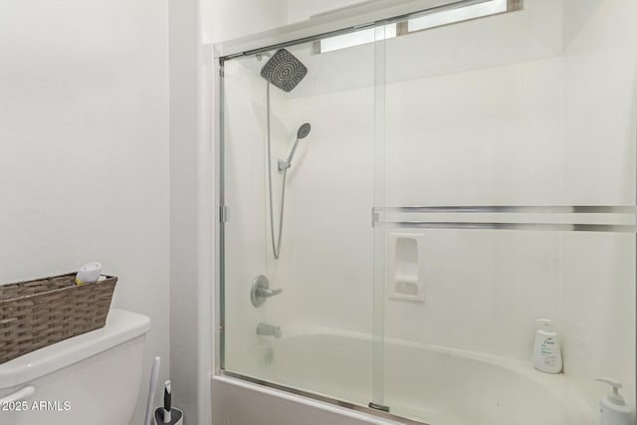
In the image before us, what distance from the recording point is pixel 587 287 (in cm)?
106

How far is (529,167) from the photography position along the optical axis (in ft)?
4.17

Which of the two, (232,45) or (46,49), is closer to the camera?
(46,49)

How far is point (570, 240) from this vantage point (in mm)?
1095

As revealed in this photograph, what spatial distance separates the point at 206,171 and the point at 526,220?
46.3 inches

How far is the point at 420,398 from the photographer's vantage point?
1.23 metres

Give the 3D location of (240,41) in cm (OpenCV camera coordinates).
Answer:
(-30, -67, 125)

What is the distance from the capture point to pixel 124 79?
1.06 metres

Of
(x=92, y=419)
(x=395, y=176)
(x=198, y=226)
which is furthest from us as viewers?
(x=395, y=176)

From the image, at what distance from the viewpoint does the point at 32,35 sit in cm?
83

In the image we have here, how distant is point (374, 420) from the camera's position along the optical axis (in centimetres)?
100

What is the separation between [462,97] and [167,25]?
122 cm

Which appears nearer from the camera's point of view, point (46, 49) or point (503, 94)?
point (46, 49)

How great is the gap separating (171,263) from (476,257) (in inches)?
48.4

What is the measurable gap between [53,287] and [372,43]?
130cm

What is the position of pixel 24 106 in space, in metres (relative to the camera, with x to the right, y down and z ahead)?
(-0.75, -0.27, 0.81)

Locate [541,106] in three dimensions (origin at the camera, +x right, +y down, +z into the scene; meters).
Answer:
(0.86, -0.41, 1.24)

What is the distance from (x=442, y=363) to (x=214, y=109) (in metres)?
1.39

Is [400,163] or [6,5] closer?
[6,5]

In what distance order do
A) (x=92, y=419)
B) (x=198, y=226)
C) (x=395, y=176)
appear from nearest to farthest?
(x=92, y=419) → (x=198, y=226) → (x=395, y=176)

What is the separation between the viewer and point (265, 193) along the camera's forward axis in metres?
1.46

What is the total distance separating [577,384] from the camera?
1.07 meters

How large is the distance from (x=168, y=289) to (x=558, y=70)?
67.3 inches
